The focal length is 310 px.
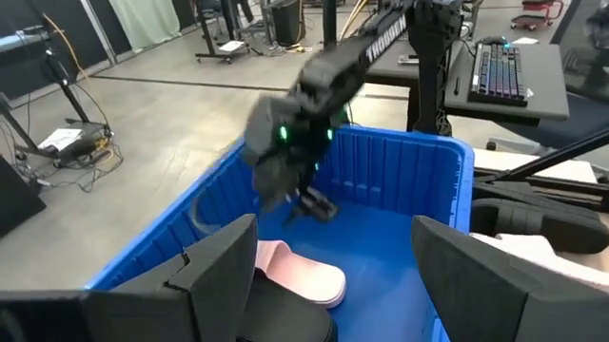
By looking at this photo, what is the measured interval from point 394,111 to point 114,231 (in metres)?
2.280

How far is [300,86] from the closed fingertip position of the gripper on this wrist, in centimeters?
35.6

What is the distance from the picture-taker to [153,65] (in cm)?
445.1

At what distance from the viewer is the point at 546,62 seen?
3.451ft

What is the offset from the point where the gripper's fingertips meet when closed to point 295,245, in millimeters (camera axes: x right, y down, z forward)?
(-35, 134, 548)

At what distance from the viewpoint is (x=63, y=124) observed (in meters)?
3.032

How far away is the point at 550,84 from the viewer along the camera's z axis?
0.933 meters

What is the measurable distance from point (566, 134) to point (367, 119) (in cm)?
140.6

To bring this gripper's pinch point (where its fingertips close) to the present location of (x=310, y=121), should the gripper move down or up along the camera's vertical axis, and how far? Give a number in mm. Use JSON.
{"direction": "up", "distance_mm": 90}

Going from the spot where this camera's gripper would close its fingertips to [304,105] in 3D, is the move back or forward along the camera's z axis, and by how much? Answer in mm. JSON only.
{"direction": "forward", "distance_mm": 299}

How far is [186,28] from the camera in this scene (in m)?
5.405

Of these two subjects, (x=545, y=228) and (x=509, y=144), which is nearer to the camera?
(x=545, y=228)

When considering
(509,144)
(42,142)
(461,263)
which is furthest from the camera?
(42,142)

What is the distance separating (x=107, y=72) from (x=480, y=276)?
547.9 cm

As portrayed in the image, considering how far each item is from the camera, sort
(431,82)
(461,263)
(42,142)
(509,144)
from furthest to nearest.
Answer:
1. (42,142)
2. (509,144)
3. (431,82)
4. (461,263)

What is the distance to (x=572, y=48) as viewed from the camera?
1.563 metres

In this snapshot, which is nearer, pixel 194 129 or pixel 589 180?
pixel 589 180

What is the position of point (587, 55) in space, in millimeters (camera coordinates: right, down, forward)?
(1386, -586, 1510)

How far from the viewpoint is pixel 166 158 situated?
2526mm

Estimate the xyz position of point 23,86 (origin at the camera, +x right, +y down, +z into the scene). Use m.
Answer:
(-3.228, -0.990, 3.469)

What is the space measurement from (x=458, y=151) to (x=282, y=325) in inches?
15.82

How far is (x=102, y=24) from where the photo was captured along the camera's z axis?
4.433 m

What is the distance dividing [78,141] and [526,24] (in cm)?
463.9

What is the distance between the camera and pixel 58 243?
6.281 ft

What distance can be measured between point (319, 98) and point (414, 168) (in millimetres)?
292

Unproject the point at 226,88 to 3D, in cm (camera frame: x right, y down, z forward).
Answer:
(-90.7, -96.2, 347.9)

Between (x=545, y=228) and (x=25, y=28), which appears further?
(x=25, y=28)
